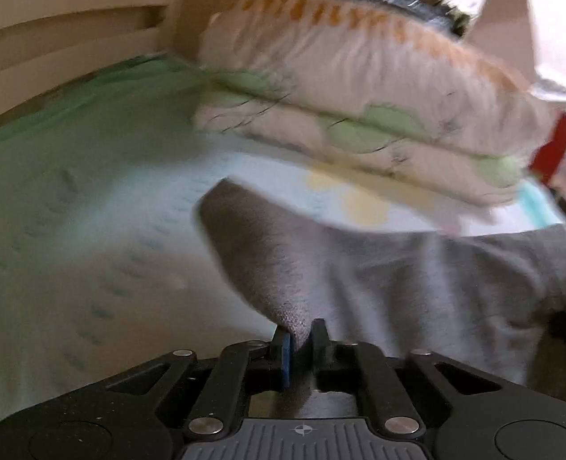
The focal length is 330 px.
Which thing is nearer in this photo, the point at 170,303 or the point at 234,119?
the point at 170,303

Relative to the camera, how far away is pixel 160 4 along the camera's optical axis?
0.668 metres

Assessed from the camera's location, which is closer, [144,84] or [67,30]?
[67,30]

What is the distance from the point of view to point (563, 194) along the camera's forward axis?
3.876 ft

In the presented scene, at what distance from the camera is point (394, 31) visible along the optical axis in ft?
1.485

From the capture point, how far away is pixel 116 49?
601 mm

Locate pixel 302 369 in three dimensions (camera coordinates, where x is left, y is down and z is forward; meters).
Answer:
(-0.007, 0.055, 0.123)

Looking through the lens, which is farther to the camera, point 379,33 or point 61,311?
point 379,33

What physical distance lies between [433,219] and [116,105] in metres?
0.614

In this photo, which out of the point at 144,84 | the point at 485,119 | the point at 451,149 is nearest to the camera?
the point at 485,119

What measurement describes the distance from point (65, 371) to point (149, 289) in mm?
108

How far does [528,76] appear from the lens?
26.74 inches

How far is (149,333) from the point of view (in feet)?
0.800

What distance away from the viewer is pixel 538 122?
415mm

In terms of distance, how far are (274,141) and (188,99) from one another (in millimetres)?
249

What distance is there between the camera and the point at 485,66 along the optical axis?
17.85 inches

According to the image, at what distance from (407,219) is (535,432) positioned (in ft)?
1.483

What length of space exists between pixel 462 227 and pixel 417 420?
0.527 meters

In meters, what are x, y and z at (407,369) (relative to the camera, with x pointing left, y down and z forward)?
(-0.035, 0.040, 0.085)

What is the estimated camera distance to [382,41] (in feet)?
1.471

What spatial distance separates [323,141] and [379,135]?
91 millimetres

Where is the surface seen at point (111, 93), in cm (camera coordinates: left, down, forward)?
(36.6, -29.3, 60.1)

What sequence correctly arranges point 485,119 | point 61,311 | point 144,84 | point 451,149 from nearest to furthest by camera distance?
point 61,311
point 485,119
point 451,149
point 144,84
